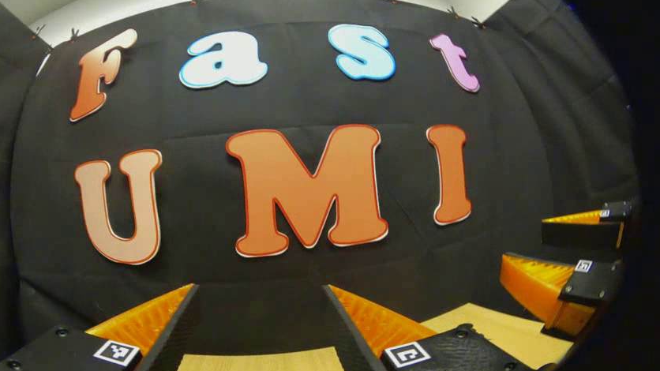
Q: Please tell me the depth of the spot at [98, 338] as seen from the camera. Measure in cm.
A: 4.8cm.
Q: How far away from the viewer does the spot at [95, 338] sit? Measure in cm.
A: 4.7cm.
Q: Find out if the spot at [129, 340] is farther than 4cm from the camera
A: Yep.
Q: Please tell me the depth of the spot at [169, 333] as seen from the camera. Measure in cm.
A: 7.9cm.
